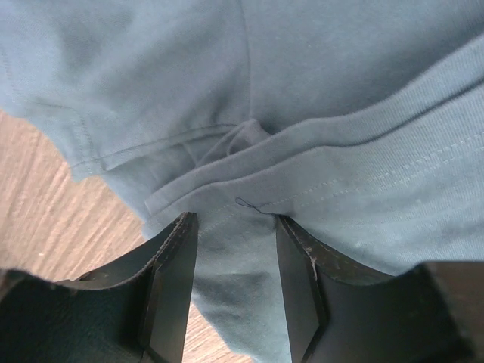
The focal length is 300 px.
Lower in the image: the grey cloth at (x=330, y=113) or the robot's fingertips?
The robot's fingertips are lower in the image.
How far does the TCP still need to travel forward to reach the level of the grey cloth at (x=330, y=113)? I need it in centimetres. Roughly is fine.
2 cm along the approach axis.
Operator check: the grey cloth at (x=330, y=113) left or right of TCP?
My answer: right.
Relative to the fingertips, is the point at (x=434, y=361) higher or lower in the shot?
The point at (x=434, y=361) is lower in the shot.
